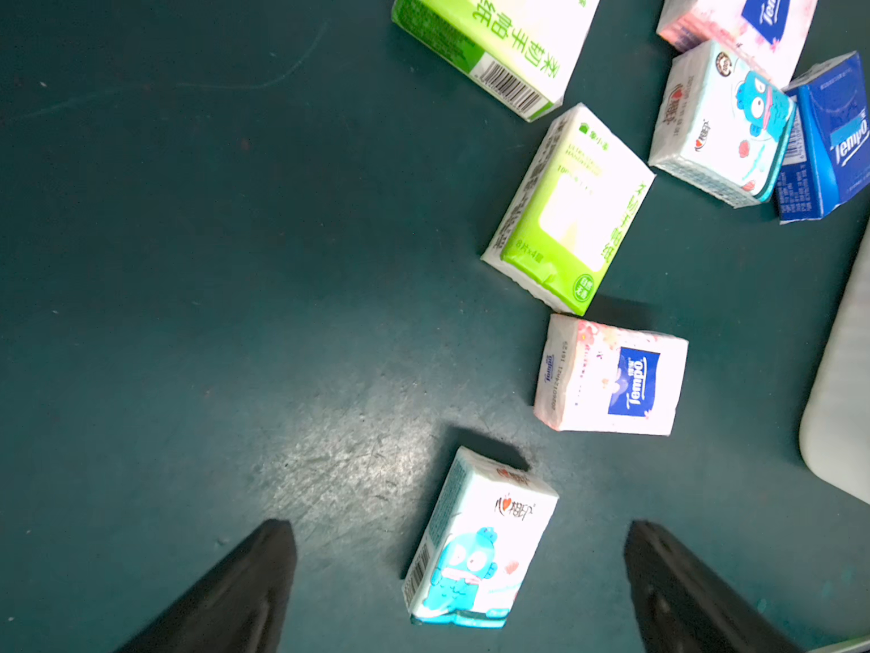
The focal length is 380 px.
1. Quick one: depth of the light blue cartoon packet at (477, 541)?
17.6 cm
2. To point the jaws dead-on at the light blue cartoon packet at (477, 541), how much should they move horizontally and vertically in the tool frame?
0.7 cm right; 7.3 cm down
